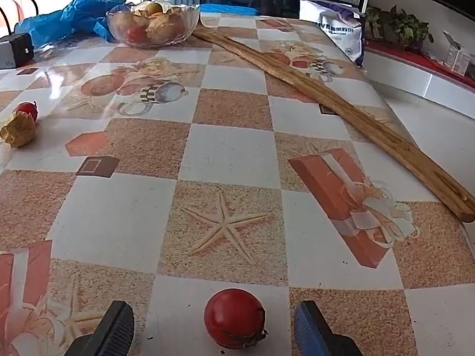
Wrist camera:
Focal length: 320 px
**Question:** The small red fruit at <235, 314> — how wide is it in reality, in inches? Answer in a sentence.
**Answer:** To grasp the small red fruit at <235, 314>, the gripper must open about 0.9 inches.

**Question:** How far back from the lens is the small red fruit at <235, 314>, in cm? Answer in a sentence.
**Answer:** The camera sees the small red fruit at <235, 314> at a depth of 11.1 centimeters.

